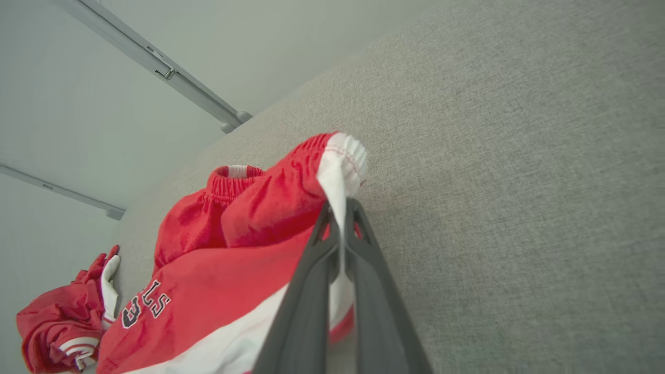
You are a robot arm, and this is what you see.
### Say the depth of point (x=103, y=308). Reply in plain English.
From where the picture was taken, point (x=103, y=308) is about 32.7 cm away.

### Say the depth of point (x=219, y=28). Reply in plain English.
From where the picture was taken, point (x=219, y=28) is about 53.2 cm away.

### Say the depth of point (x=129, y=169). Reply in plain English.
From where the picture was taken, point (x=129, y=169) is about 93.3 cm away.

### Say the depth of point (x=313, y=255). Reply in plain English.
From where the picture was taken, point (x=313, y=255) is about 7.4 cm away.

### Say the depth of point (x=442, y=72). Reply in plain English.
From where the picture was taken, point (x=442, y=72) is about 19.8 cm away.

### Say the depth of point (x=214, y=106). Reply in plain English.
From where the picture was taken, point (x=214, y=106) is about 70.2 cm away.

